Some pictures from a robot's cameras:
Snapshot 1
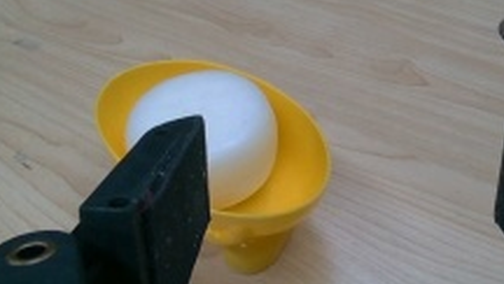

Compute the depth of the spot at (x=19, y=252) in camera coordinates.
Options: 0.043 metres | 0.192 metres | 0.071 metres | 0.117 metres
0.071 metres
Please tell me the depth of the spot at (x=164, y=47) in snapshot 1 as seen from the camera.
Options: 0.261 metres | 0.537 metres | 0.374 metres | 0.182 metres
0.374 metres
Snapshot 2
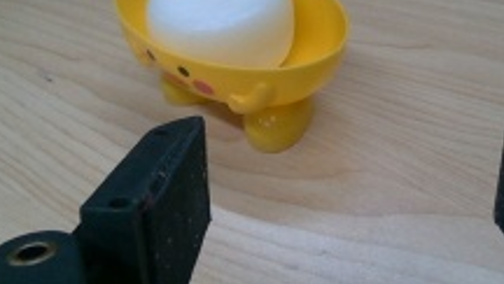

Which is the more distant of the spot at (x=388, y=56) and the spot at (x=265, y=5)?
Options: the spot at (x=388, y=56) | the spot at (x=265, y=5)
the spot at (x=388, y=56)
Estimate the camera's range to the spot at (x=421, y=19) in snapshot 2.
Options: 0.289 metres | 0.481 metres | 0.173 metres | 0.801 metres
0.289 metres
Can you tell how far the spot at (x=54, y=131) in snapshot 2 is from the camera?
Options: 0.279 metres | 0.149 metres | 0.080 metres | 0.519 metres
0.279 metres
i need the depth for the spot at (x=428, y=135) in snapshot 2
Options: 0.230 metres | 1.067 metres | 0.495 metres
0.230 metres
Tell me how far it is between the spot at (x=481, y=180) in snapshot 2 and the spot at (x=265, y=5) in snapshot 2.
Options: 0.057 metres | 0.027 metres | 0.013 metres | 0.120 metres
0.120 metres
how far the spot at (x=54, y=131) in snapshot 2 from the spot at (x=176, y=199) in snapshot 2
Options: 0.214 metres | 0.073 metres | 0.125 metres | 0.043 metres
0.214 metres
